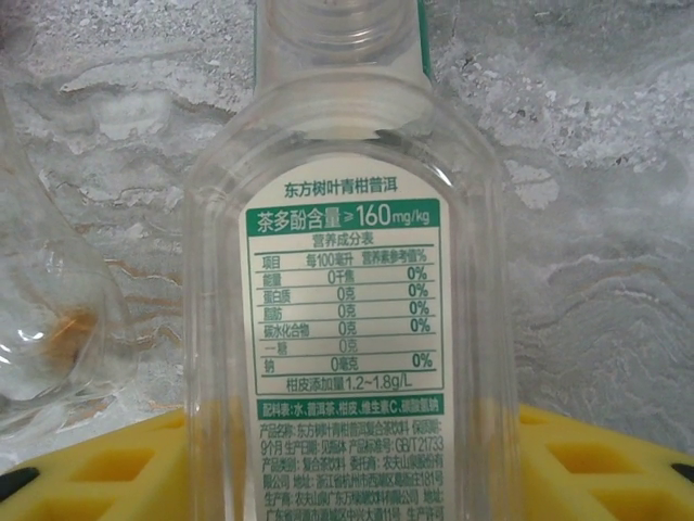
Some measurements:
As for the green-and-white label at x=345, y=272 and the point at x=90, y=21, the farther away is the point at x=90, y=21.
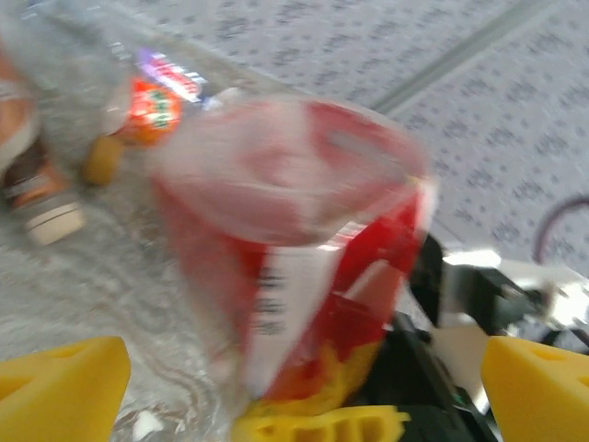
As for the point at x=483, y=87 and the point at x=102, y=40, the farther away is the point at x=483, y=87.
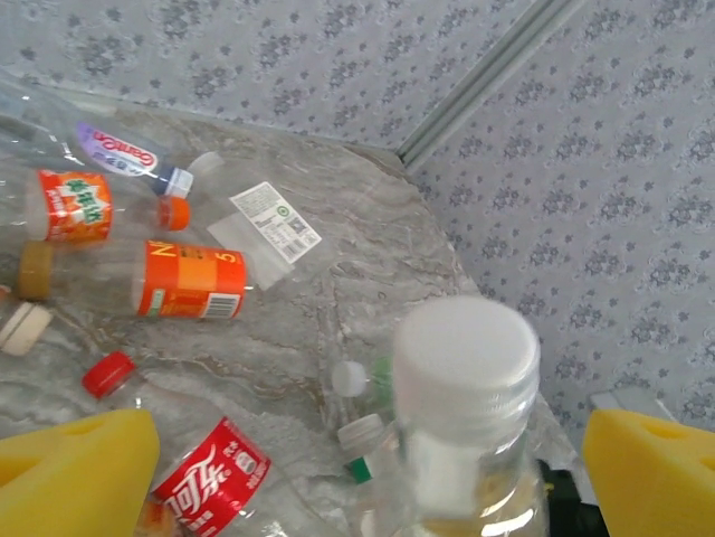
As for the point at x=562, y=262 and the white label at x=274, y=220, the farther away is the point at x=562, y=262.
